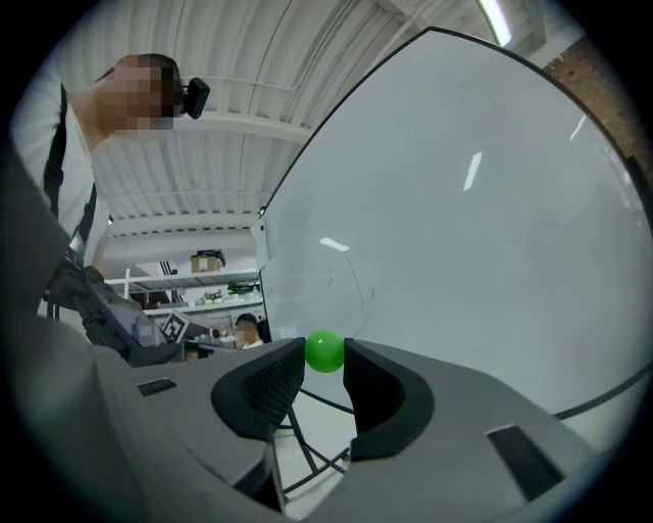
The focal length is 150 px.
Looking at this photo, is pixel 275,130 farther from the camera than the small green ball magnet at 323,350?
A. Yes B. No
Answer: A. Yes
Of pixel 273,171 and pixel 242,218, which one is farther from the camera?
A. pixel 273,171 B. pixel 242,218
Answer: B. pixel 242,218
Could you tell me how far apart pixel 242,218 and the small green ball magnet at 323,350 really are?
A. 644.5cm B. 437.9cm C. 297.6cm
Answer: C. 297.6cm
